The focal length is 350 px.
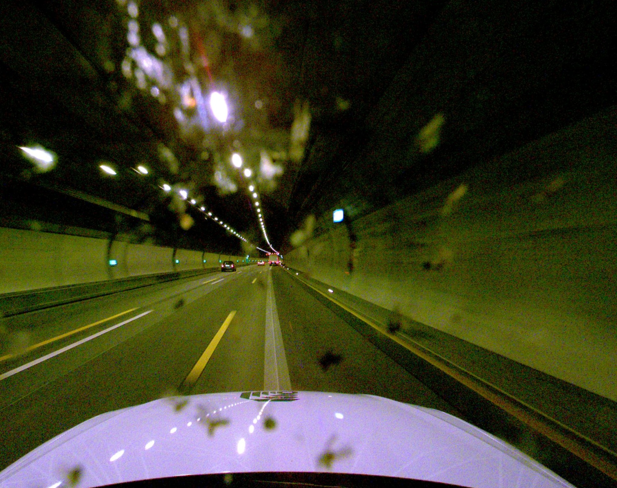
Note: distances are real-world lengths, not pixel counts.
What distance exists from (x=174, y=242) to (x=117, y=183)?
77.3 feet

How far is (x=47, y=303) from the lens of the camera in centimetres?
1040

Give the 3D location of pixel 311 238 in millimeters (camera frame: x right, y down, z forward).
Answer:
(105, -432, 28565)

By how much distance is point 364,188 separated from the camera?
12023 millimetres

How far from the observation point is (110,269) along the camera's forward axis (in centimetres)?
2516

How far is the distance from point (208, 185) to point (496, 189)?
25993 millimetres

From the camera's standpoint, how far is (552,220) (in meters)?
5.06

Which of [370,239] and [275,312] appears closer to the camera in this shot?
[275,312]

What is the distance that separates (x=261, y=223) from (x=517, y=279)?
2086 inches

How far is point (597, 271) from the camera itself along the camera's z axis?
4385mm

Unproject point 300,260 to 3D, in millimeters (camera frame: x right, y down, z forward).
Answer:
(-1283, 2176, 46631)

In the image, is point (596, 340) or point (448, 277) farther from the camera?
point (448, 277)

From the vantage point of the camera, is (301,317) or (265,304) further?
(265,304)

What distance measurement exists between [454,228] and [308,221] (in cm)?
1838

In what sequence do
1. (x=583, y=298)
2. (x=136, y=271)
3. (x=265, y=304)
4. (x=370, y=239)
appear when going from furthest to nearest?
1. (x=136, y=271)
2. (x=370, y=239)
3. (x=265, y=304)
4. (x=583, y=298)

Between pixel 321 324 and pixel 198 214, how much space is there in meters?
36.6

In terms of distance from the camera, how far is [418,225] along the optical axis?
9072 mm

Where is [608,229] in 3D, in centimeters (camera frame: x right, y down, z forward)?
(323, -15, 433)

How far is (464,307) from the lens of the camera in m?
6.77

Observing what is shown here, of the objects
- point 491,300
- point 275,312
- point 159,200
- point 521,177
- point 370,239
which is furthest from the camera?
point 159,200

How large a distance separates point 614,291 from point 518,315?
1385 mm

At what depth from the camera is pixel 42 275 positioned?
17.1m

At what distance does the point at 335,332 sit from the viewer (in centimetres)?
747
